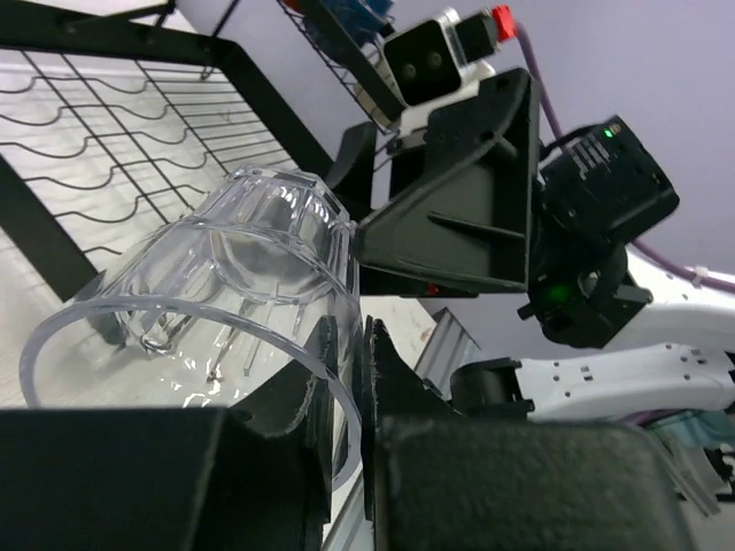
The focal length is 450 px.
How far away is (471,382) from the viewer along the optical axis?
456 mm

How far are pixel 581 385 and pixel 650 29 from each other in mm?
446

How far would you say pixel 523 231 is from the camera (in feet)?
0.620

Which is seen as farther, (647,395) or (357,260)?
(647,395)

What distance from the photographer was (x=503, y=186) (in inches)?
7.77

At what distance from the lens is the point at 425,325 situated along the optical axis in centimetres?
71.4

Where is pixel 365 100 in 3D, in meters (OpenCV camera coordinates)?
(-0.009, -0.179, 0.447)

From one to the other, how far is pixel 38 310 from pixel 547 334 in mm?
367

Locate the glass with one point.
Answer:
(230, 264)

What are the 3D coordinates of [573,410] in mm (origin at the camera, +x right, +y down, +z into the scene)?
(192, 127, 428)

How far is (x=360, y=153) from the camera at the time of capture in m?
0.244

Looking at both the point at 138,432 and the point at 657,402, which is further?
the point at 657,402

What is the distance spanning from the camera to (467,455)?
33 millimetres

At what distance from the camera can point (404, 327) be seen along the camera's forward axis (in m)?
0.668

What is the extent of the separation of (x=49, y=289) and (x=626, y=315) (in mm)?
423

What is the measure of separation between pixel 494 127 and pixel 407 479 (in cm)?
17.9

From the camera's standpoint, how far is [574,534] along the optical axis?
3.0cm

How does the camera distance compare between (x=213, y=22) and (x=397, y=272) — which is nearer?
(x=397, y=272)
